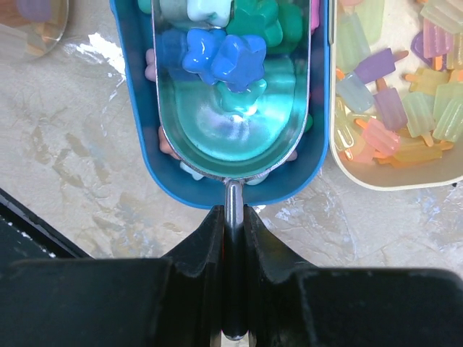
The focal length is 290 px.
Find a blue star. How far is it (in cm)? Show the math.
Location: (236, 66)
Opposite edges: (237, 92), (239, 36)
Apparent span = √((239 − 237)² + (92 − 36)²) = 56 px
True span ≈ 2.0 cm
Depth = focal length × true span ÷ apparent span = 290 × 2.0 ÷ 56 = 10.4 cm
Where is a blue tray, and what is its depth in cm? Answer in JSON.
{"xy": [286, 181], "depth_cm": 17.4}
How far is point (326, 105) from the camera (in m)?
0.148
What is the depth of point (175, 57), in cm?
11.2
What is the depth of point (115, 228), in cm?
21.9
